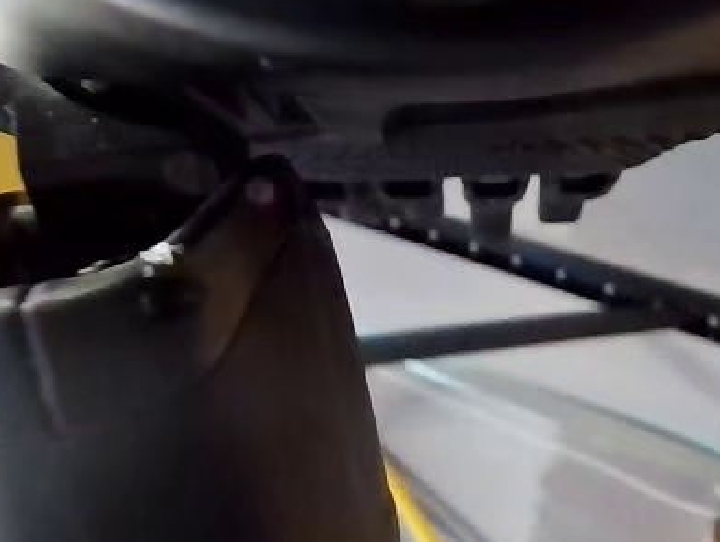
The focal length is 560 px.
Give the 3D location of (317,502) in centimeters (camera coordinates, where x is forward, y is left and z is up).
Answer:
(6.5, 0.5, -2.6)

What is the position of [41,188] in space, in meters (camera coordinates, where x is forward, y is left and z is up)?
(0.067, 0.037, 0.010)

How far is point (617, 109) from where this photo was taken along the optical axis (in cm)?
6.1

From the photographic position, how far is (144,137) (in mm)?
63

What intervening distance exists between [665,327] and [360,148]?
2.002ft

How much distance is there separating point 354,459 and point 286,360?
0.019m

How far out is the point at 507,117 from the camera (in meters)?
0.065

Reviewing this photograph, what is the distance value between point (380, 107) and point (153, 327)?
34 millimetres

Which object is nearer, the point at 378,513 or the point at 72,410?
the point at 72,410

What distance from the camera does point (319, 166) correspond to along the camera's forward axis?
0.081 m

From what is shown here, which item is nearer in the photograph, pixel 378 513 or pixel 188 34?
pixel 188 34

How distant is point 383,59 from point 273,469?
4.4 centimetres

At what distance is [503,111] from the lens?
64 mm

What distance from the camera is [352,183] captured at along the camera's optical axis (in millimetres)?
101

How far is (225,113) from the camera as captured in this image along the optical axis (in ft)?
0.220

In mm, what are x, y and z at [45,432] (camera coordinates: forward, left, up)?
(52, 28, -14)

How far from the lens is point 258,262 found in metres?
0.059

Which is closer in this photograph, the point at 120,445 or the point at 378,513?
the point at 120,445

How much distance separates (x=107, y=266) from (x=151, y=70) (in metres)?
0.023

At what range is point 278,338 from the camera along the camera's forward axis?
0.061 metres

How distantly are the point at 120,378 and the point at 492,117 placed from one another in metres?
0.048
